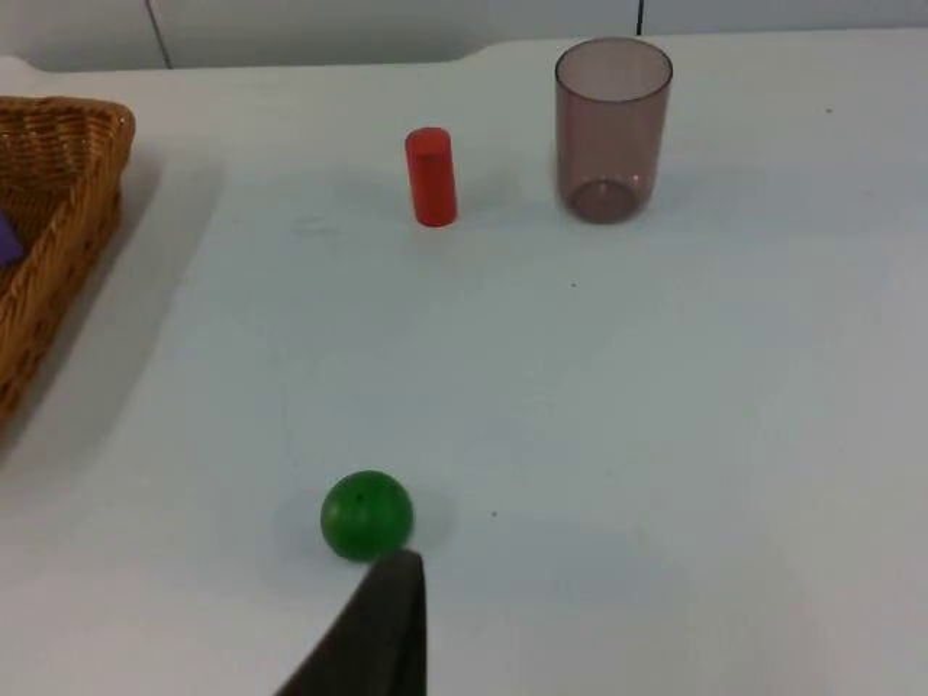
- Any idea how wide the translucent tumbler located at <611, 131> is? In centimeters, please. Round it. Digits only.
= 6
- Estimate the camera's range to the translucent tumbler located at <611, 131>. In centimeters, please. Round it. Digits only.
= 52
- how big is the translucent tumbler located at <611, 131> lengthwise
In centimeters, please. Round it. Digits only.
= 11
